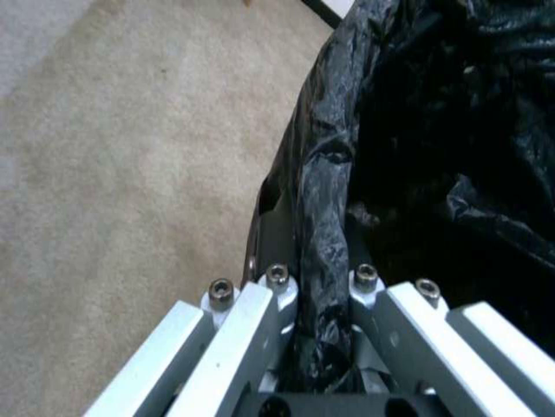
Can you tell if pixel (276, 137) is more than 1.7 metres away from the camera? no
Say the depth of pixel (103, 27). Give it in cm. ~57.4 centimetres
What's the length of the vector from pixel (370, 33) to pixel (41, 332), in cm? ~40.8 centimetres
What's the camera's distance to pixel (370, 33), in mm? ~118 millimetres
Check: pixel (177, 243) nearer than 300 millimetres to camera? no
